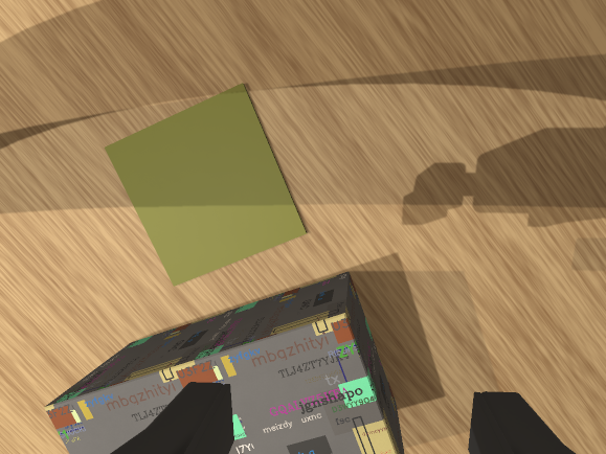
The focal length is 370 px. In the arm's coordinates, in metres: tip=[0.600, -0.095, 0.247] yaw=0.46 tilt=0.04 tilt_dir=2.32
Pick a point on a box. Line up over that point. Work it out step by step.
Box: pixel (278, 398)
Where the gripper would land: (355, 259)
Offset right in the picture ≈ -0.040 m
Offset up in the picture ≈ -0.057 m
Picture right, in the arm's axes = (cos(yaw), sin(yaw)) = (cos(0.46), sin(0.46)) = (0.896, 0.444)
Picture up, in the arm's axes = (-sin(yaw), cos(yaw)) = (-0.444, 0.896)
Move = offset right · picture right + offset up · picture up = -0.040 · (0.896, 0.444) + (-0.057) · (-0.444, 0.896) = (-0.011, -0.069) m
Goal = tip + move = (0.600, -0.095) + (-0.011, -0.069) = (0.589, -0.164) m
Distance to move = √((-0.011)² + (-0.069)²) = 0.070 m
Lined up already (within 0.02 m)? 0.070 ≥ 0.02, so no
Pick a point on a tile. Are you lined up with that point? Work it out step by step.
Tile: pixel (207, 186)
Where the gripper would land: (355, 259)
Offset right in the picture ≈ -0.104 m
Offset up in the picture ≈ 0.051 m
Picture right, in the arm's axes = (cos(yaw), sin(yaw)) = (cos(0.46), sin(0.46)) = (0.896, 0.444)
Picture up, in the arm's axes = (-sin(yaw), cos(yaw)) = (-0.444, 0.896)
Move = offset right · picture right + offset up · picture up = -0.104 · (0.896, 0.444) + 0.051 · (-0.444, 0.896) = (-0.116, 0.000) m
Goal = tip + move = (0.600, -0.095) + (-0.116, 0.000) = (0.484, -0.095) m
Distance to move = √((-0.116)² + 0.000²) = 0.116 m
Lined up (within 0.02 m)? 0.116 ≥ 0.02, so no
